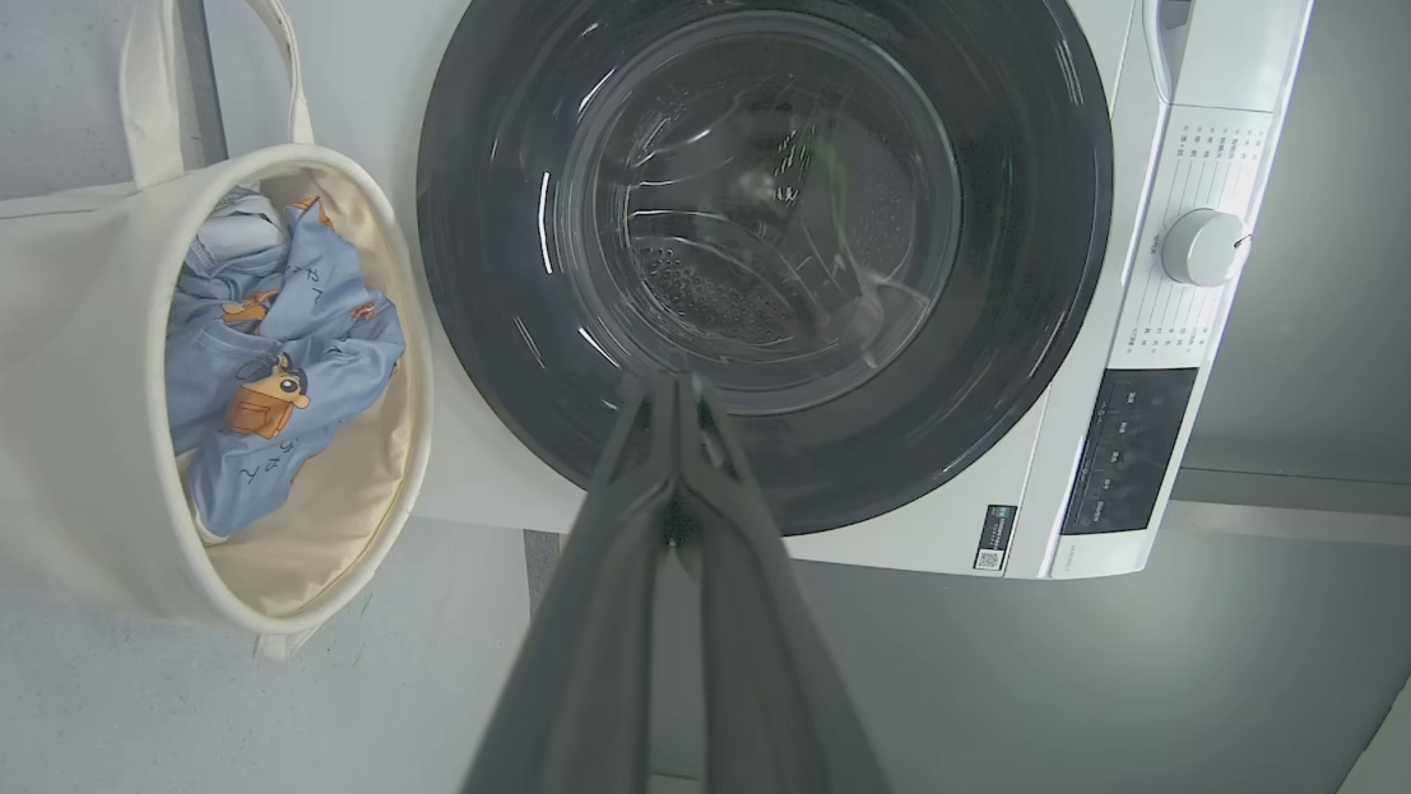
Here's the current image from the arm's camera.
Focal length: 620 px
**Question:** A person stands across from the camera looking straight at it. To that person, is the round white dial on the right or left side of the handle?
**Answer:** Left

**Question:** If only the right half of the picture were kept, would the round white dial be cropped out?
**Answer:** No

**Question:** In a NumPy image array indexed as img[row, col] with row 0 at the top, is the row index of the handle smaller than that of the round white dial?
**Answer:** Yes

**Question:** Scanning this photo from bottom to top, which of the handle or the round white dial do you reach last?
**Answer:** The handle

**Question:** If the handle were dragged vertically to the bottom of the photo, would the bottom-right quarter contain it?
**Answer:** No

